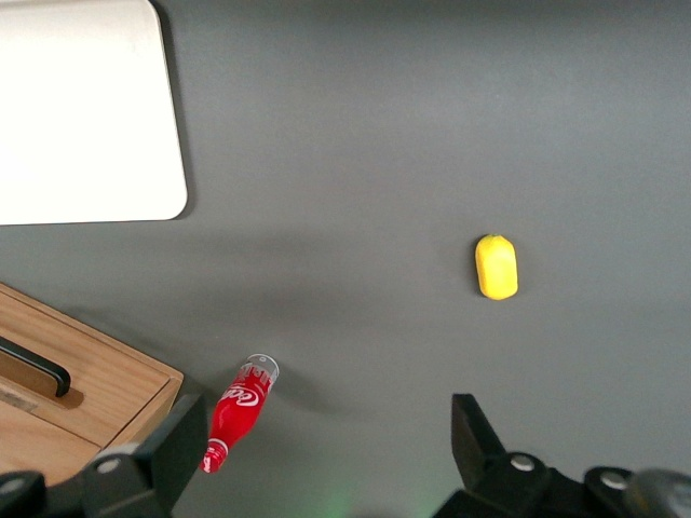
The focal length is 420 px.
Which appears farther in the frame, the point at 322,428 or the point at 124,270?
the point at 322,428

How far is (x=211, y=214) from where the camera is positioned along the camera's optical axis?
0.549 meters

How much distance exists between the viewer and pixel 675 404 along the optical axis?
1.859 feet

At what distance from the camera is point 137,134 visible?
20.65 inches

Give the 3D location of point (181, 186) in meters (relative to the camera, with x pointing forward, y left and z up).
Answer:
(0.538, 0.219, 0.095)

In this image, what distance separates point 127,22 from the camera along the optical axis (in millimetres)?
486

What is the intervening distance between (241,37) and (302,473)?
630mm

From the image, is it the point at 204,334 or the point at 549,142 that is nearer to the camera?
the point at 549,142

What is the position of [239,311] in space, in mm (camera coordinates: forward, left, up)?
(587, 157, -73)

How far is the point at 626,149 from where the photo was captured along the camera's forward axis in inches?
18.83

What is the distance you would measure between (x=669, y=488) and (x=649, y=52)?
1.713ft

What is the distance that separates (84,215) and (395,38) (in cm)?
46.6

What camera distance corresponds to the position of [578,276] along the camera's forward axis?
1.728ft

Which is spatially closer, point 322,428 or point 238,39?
point 238,39

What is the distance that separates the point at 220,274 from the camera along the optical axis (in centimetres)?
57.3

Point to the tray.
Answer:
(86, 109)

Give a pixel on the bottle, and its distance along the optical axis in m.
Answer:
[240, 412], 0.491 m

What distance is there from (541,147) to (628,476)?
0.465 metres

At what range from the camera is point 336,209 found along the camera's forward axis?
53.1cm
